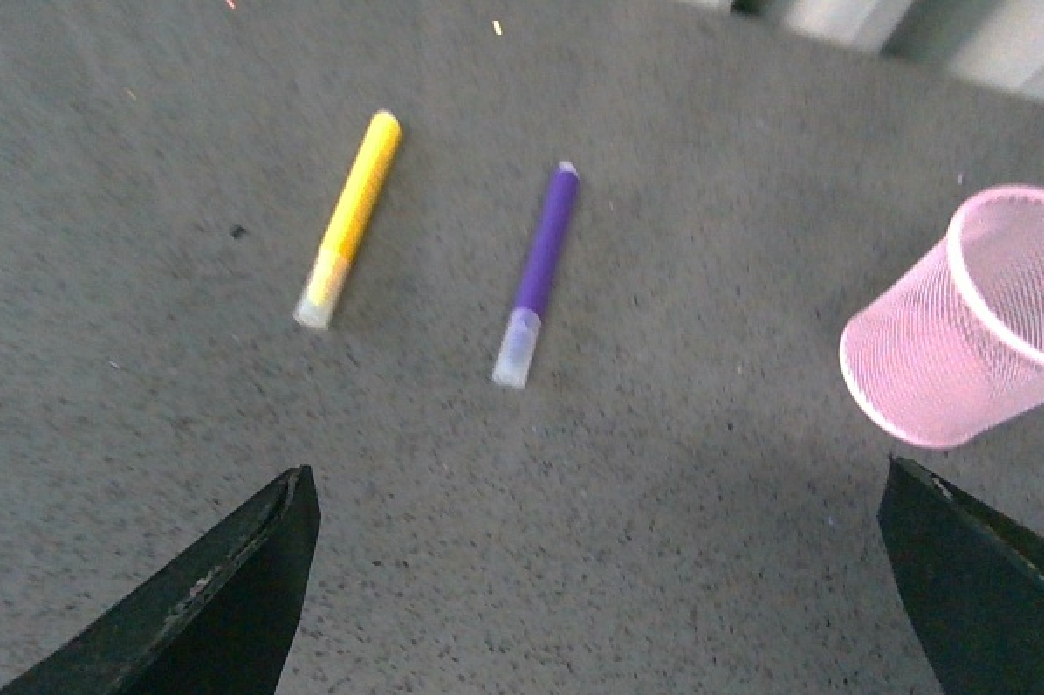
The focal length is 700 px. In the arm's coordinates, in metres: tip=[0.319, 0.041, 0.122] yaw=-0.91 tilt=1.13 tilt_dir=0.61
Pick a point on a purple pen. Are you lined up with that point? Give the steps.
Purple pen: at (522, 329)
Going straight down, the gripper lands at: (480, 690)
Gap right in the picture ~ 0.012 m
Gap up in the picture ~ 0.155 m
Picture right, in the arm's axes = (cos(yaw), sin(yaw)) = (cos(-0.91), sin(-0.91)) = (0.614, -0.790)
Picture up, in the arm's axes = (-sin(yaw), cos(yaw)) = (0.790, 0.614)
Move = gap right * picture right + gap up * picture up = 0.012 * (0.614, -0.790) + 0.155 * (0.790, 0.614) = (0.130, 0.086) m
New position = tip + move = (0.319, 0.041) + (0.130, 0.086) = (0.449, 0.127) m
Length of the move = sqrt(0.130**2 + 0.086**2) = 0.156 m
Lined up (within 0.02 m)? 0.156 >= 0.02, so no
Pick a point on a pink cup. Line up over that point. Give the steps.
Pink cup: at (973, 341)
Going straight down, the gripper lands at: (480, 690)
Gap right in the picture ~ 0.179 m
Gap up in the picture ~ 0.114 m
Picture right, in the arm's axes = (cos(yaw), sin(yaw)) = (cos(-0.91), sin(-0.91)) = (0.614, -0.790)
Picture up, in the arm's axes = (-sin(yaw), cos(yaw)) = (0.790, 0.614)
Move = gap right * picture right + gap up * picture up = 0.179 * (0.614, -0.790) + 0.114 * (0.790, 0.614) = (0.200, -0.071) m
New position = tip + move = (0.319, 0.041) + (0.200, -0.071) = (0.519, -0.030) m
Length of the move = sqrt(0.200**2 + (-0.071)**2) = 0.212 m
Lined up before the move (within 0.02 m)? 0.212 >= 0.02, so no
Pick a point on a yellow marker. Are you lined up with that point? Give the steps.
Yellow marker: at (313, 311)
Going straight down, the gripper lands at: (480, 690)
Gap right in the picture ~ -0.087 m
Gap up in the picture ~ 0.158 m
Picture right, in the arm's axes = (cos(yaw), sin(yaw)) = (cos(-0.91), sin(-0.91)) = (0.614, -0.790)
Picture up, in the arm's axes = (-sin(yaw), cos(yaw)) = (0.790, 0.614)
Move = gap right * picture right + gap up * picture up = -0.087 * (0.614, -0.790) + 0.158 * (0.790, 0.614) = (0.071, 0.166) m
New position = tip + move = (0.319, 0.041) + (0.071, 0.166) = (0.390, 0.207) m
Length of the move = sqrt(0.071**2 + 0.166**2) = 0.181 m
Lined up (within 0.02 m)? 0.181 >= 0.02, so no
